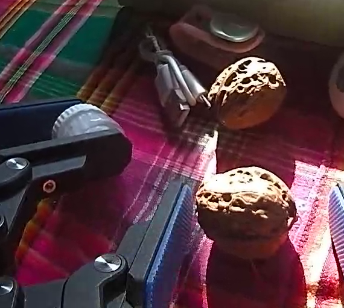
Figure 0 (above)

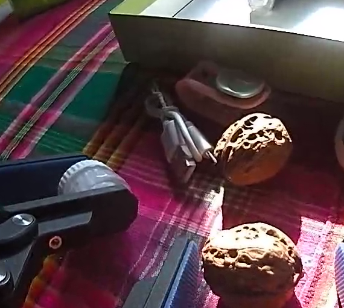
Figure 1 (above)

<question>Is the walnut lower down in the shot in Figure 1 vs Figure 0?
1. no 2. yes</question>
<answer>2</answer>
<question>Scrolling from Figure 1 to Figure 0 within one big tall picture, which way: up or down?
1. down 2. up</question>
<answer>1</answer>
